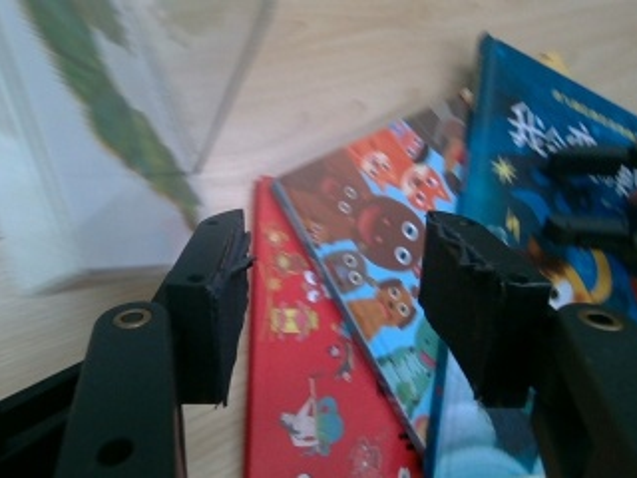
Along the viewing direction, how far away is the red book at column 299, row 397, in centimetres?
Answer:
about 21.6 centimetres
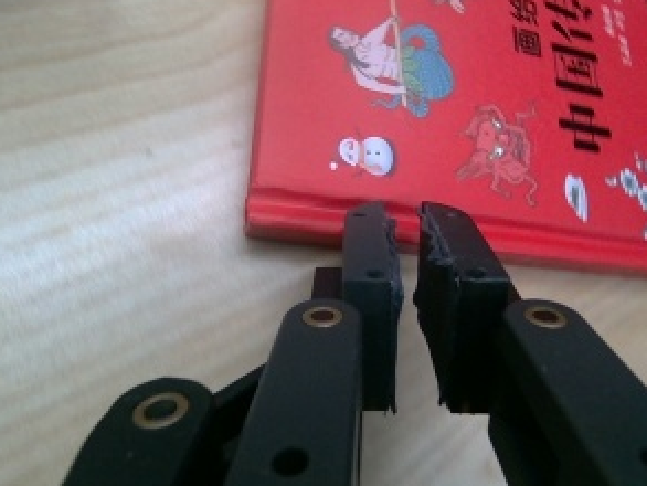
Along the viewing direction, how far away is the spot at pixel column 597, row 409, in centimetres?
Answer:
about 5.1 centimetres
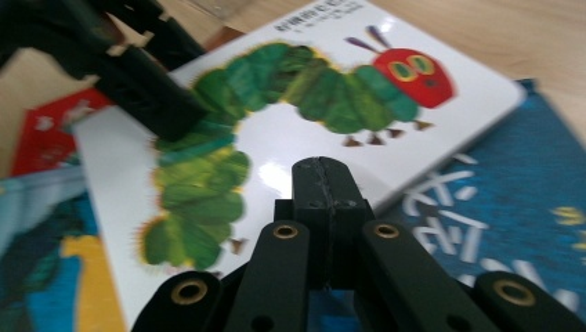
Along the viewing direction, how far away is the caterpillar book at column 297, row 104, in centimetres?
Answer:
about 14.1 centimetres
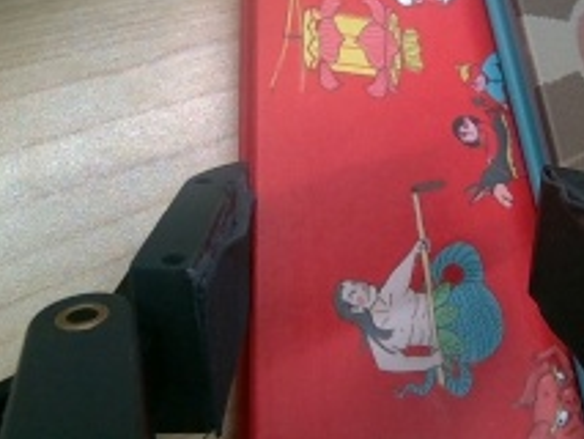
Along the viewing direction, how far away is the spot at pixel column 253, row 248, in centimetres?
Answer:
about 10.2 centimetres
